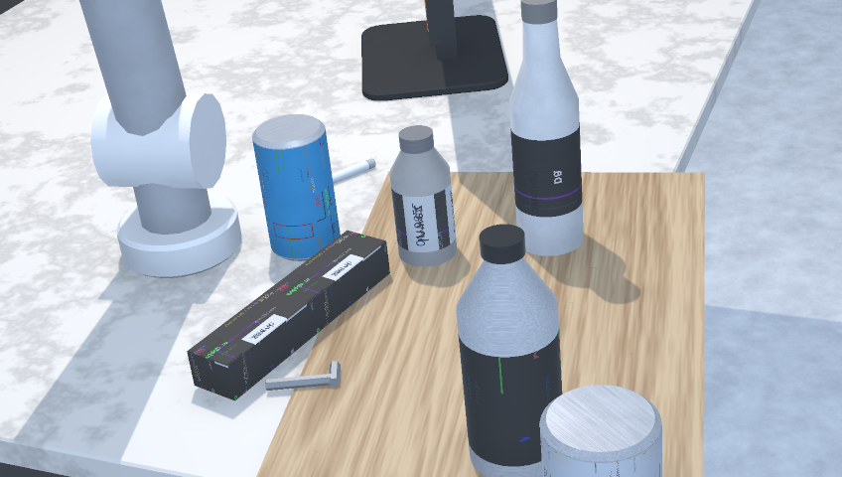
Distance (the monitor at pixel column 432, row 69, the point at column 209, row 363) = 62.8 cm
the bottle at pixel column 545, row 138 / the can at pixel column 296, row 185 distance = 22.6 cm
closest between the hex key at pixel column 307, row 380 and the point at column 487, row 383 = The point at column 487, row 383
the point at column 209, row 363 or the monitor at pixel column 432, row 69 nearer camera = The point at column 209, row 363
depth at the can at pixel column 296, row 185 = 118.8 cm
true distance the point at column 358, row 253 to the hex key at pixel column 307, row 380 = 14.9 cm
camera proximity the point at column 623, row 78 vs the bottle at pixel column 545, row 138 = The bottle at pixel column 545, row 138
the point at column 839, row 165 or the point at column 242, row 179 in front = The point at column 242, row 179
